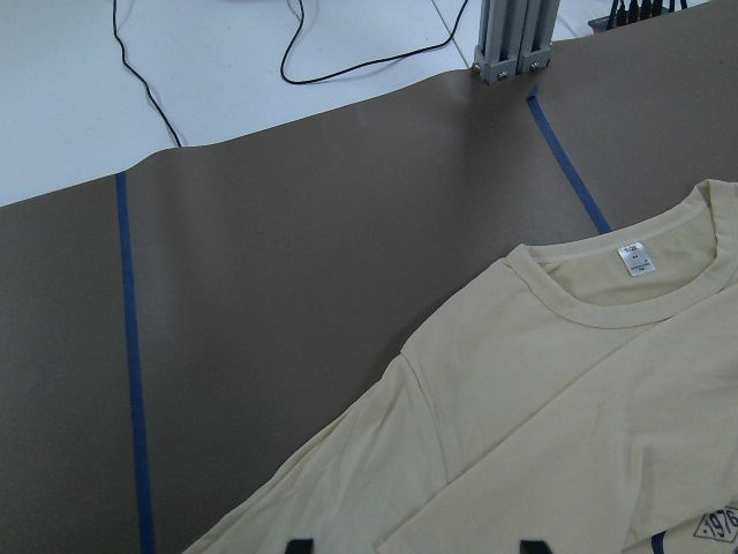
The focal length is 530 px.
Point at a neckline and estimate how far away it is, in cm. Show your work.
Position in the image: (713, 195)
Edge pixels: (623, 228), (655, 321)
Span in the image = sqrt((655 - 623)**2 + (321 - 228)**2) = 98 px
Physical span ~ 8.1 cm
Depth = focal length * physical span / span in the image = 530 * 8.1 / 98 = 43.8 cm
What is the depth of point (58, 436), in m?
0.41
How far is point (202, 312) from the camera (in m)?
0.44
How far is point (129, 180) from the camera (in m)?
0.52
